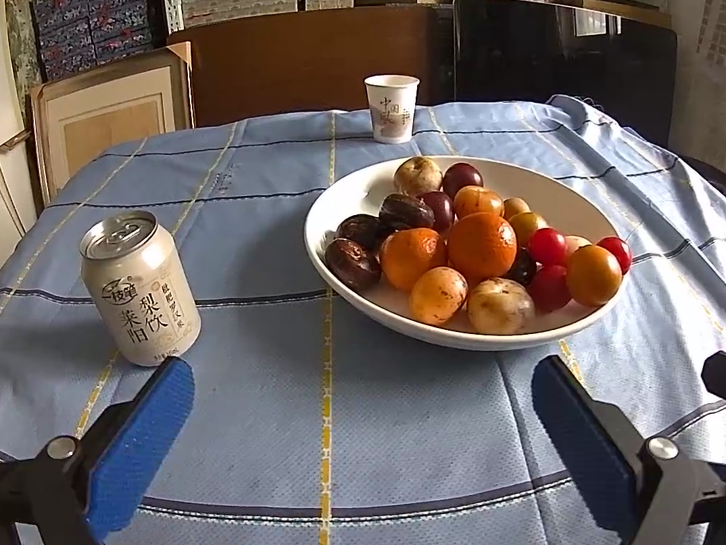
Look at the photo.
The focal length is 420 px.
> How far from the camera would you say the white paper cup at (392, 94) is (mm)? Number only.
511
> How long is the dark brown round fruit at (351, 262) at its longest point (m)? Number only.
0.040
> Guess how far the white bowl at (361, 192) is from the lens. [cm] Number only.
38.6
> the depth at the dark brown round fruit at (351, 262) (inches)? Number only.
10.7
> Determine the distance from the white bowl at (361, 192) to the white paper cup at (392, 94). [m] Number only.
0.195
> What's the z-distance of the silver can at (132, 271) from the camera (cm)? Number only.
20.9
